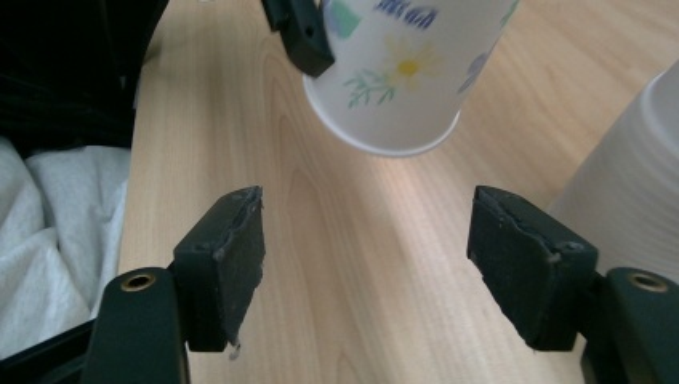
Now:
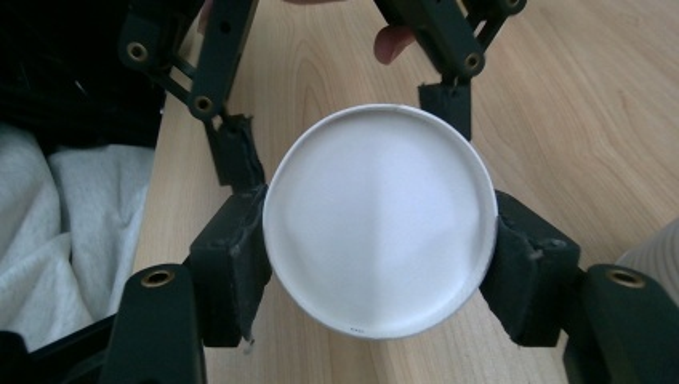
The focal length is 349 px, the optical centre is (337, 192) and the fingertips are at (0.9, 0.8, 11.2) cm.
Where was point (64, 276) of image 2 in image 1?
[55, 262]
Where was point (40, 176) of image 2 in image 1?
[21, 175]
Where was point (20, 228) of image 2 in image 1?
[4, 223]
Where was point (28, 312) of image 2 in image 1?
[21, 297]
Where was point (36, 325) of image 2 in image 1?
[30, 309]
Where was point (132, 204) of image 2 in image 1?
[113, 199]
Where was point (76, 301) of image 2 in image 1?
[68, 285]
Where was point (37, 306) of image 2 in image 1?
[30, 291]
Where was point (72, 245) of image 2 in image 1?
[59, 236]
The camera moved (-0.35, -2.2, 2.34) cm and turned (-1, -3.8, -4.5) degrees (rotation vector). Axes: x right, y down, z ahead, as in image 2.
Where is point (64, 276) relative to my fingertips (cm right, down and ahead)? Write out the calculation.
In image 1: (55, 262)
Lens distortion: small
Corrected for the turn = (55, 262) rotated by (1, 3.8, 4.5) degrees = (88, 232)
Disparity in y = 232 - 276 = -44 px
Pixels from centre = 232 - 192 = 40 px
Depth = (focal length * move down - pixels from centre * move ahead) / disparity = (349 * (-2.2) - 40 * 2.34) / (-44) = (-767.8 - 93.6) / (-44) = -861.4 / (-44) = 19.6 cm
Right of the camera ~ -15.5 cm
Down from the camera ~ 4.7 cm
From the fingertips = (right, down, depth) - fingertips = (-15.5, 4.7, 19.6) - (0.9, 0.8, 11.2) = (-16.4, 3.9, 8.4) cm
Between the fingers? no
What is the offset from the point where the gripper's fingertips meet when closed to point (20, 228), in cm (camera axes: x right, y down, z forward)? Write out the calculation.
In image 1: (4, 223)
Lens distortion: small
Corrected for the turn = (4, 223) rotated by (1, 3.8, 4.5) degrees = (45, 191)
Disparity in y = 191 - 228 = -37 px
Pixels from centre = 191 - 192 = -1 px
Depth = (focal length * move down - pixels from centre * move ahead) / disparity = (349 * (-2.2) - (-1) * 2.34) / (-37) = (-767.8 - (-2.34)) / (-37) = -765.46 / (-37) = 20.7 cm
Right of the camera ~ -19.1 cm
Down from the camera ~ 2.1 cm
From the fingertips = (right, down, depth) - fingertips = (-19.1, 2.1, 20.7) - (0.9, 0.8, 11.2) = (-20.0, 1.3, 9.5) cm
Between the fingers? no
